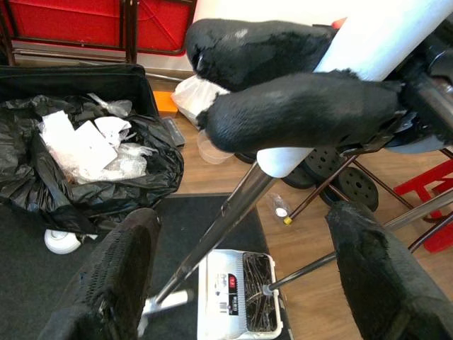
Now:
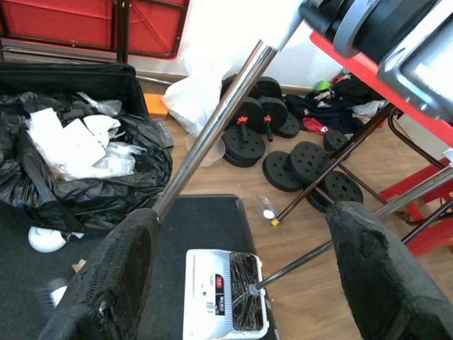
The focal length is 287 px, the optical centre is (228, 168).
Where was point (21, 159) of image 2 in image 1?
[35, 164]
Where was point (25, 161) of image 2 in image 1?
[38, 165]
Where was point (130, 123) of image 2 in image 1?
[141, 124]
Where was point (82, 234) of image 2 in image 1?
[96, 236]
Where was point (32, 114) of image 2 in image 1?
[44, 117]
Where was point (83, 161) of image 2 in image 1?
[95, 164]
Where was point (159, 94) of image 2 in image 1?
[169, 91]
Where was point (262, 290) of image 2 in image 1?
[275, 290]
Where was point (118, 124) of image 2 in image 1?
[129, 125]
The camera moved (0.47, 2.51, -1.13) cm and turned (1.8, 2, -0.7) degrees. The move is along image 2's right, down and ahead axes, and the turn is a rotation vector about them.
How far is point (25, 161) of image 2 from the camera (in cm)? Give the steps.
In image 1: (38, 165)
Lens distortion: small
With the camera's turn undone = (38, 165) rotated by (-1.8, -2, 0.7) degrees = (23, 172)
Parallax in y = 172 − 161 = 11 px
Pixels from centre = 172 − 168 = 4 px
Depth = (focal length × move down − pixels from centre × move ahead) ÷ parallax = (287 × 2.51 − 4 × (-1.13)) ÷ 11 = (720.37 − (-4.52)) ÷ 11 = 724.89 ÷ 11 = 65.9 cm
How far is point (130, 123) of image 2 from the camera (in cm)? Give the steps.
In image 1: (141, 124)
Lens distortion: small
With the camera's turn undone = (141, 124) rotated by (-1.8, -2, 0.7) degrees = (131, 132)
Parallax in y = 132 − 123 = 9 px, too small to triangulate
Estimated depth ≈ 80.5 cm
